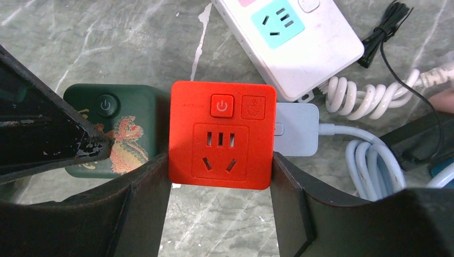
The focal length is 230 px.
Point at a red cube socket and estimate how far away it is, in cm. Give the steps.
Position in the image: (222, 112)
Endpoints: (169, 131), (273, 137)
Apparent size = √((273 − 169)² + (137 − 131)²) = 104 px
Real size ≈ 5.8 cm
Depth = focal length × real size ÷ apparent size = 230 × 5.8 ÷ 104 = 12.8 cm
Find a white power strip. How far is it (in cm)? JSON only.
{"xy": [295, 35], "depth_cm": 18.8}
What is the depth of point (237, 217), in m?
0.219
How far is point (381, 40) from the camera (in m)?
0.207
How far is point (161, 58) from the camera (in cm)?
22.1
